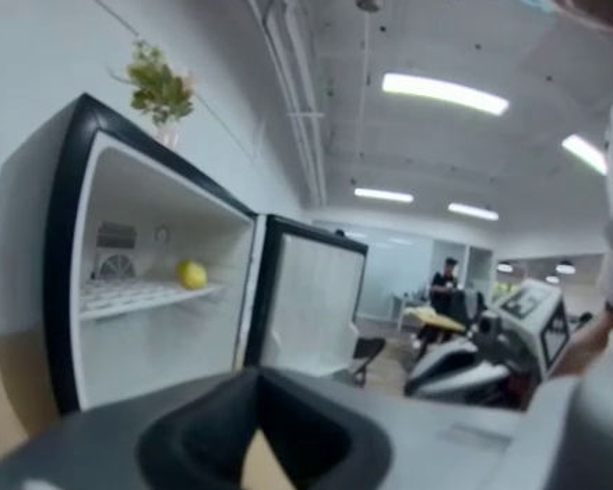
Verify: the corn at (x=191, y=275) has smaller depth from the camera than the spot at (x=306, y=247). yes
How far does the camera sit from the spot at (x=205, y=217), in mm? 387 mm
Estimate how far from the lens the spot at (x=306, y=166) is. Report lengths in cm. 328.0 cm
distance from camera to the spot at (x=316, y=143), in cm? 260.1 cm
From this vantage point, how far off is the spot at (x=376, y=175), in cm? 494.9 cm
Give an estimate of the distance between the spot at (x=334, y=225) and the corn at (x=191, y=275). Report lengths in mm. 4952 mm
